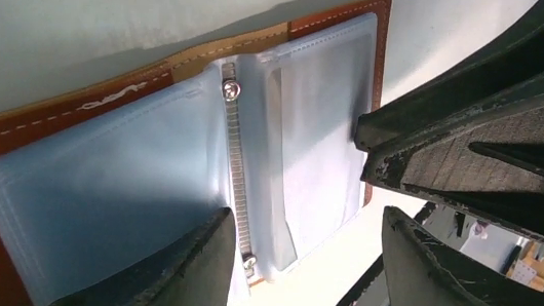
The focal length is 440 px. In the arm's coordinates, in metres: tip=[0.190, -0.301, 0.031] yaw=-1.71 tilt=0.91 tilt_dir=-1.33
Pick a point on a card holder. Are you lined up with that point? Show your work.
Card holder: at (130, 161)
Going straight down, the gripper lands at: (270, 195)
Offset right in the image ≈ -0.046 m
Offset up in the image ≈ 0.037 m
Image right, in the arm's axes = (cos(yaw), sin(yaw)) = (cos(-1.71), sin(-1.71)) = (-0.139, -0.990)
Image up, in the arm's axes = (-sin(yaw), cos(yaw)) = (0.990, -0.139)
Move = offset right × image right + offset up × image up = -0.046 × (-0.139, -0.990) + 0.037 × (0.990, -0.139) = (0.043, 0.040) m
New position = tip + move = (0.190, -0.301) + (0.043, 0.040) = (0.233, -0.261) m
Distance to move = √(0.043² + 0.040²) = 0.059 m
Lined up (within 0.02 m)? 0.059 ≥ 0.02, so no
